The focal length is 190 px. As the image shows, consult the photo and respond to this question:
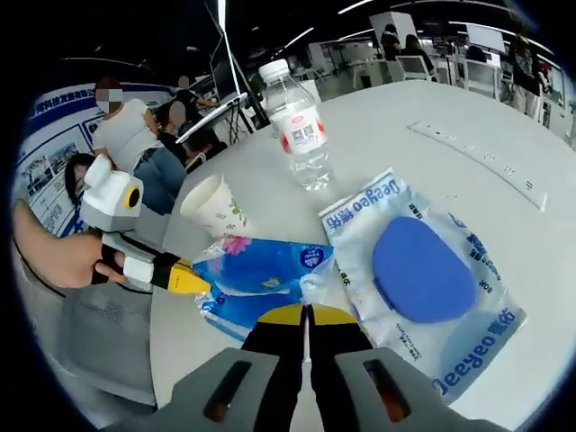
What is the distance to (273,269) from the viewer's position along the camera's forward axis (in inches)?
6.61

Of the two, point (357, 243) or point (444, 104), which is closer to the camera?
point (357, 243)

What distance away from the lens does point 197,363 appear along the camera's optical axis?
0.14 meters

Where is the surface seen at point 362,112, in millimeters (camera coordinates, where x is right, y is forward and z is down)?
(157, 425, -284)

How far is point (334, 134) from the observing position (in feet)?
1.22

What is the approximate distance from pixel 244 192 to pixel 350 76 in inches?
191.06

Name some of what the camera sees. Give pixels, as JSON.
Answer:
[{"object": "flat transparent pouch", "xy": [423, 274]}, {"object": "white round table", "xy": [468, 117]}]

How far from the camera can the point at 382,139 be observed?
0.30 meters

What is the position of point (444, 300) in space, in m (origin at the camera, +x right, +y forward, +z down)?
(0.105, 0.102, 0.059)

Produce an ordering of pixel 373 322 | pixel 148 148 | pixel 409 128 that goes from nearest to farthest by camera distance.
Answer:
1. pixel 373 322
2. pixel 409 128
3. pixel 148 148

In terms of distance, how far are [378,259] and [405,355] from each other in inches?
3.28

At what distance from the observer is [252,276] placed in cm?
16.9

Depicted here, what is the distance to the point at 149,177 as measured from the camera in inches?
30.55

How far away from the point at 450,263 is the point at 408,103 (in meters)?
0.50

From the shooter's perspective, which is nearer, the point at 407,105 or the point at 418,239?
the point at 418,239

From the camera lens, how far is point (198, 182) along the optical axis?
485 millimetres

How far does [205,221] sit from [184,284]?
2.88 inches

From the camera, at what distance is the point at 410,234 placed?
15.1cm
